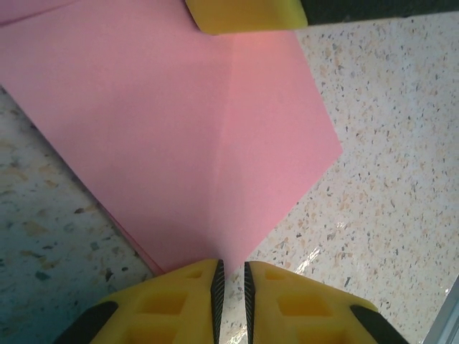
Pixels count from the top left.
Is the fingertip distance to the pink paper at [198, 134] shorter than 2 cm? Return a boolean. false
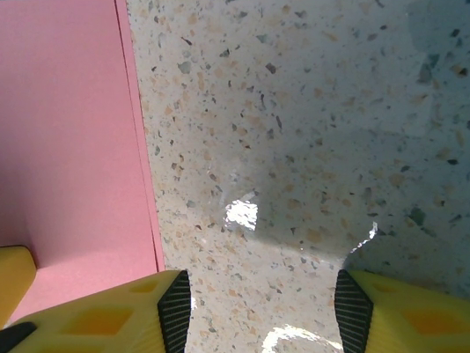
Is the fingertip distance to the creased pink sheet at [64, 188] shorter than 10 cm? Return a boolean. true
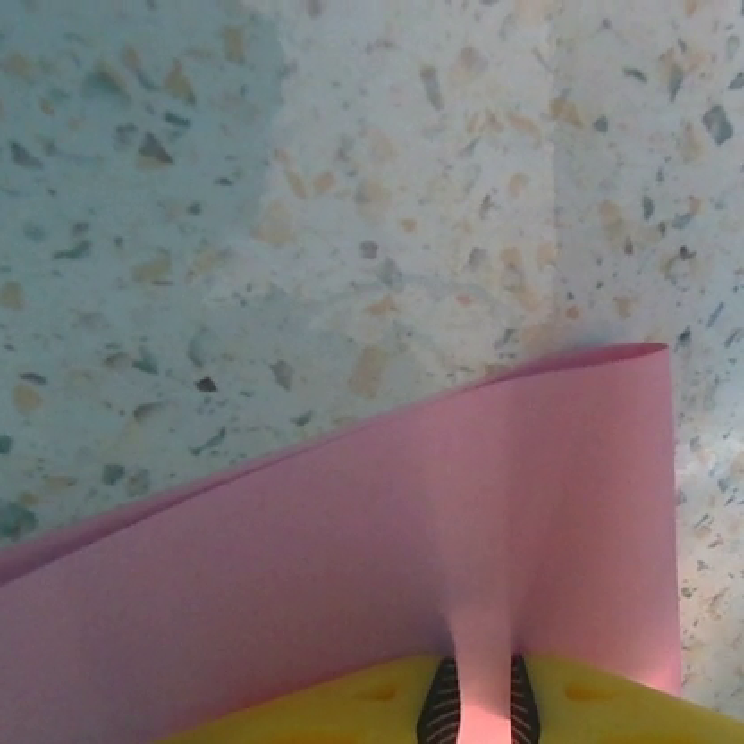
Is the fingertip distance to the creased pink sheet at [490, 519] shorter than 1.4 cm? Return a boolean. false
